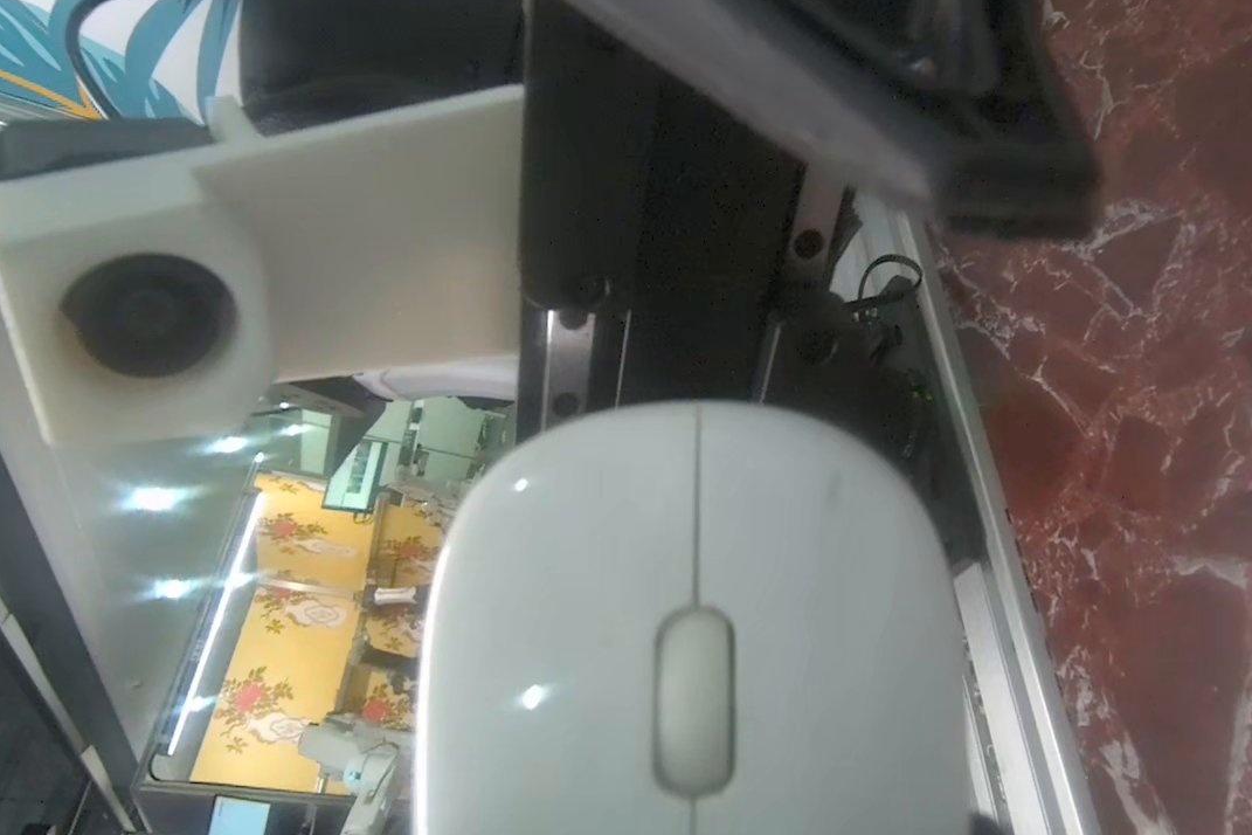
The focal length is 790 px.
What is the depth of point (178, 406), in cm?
12.4
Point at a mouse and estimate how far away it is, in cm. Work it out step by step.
Pixel: (690, 747)
Edge pixels: (416, 758), (963, 758)
Apparent size = 963 - 416 = 547 px
True size ≈ 5.2 cm
Depth = focal length × true size / apparent size = 790 × 5.2 / 547 = 7.5 cm
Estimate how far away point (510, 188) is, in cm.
13.7
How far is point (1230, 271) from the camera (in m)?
0.314
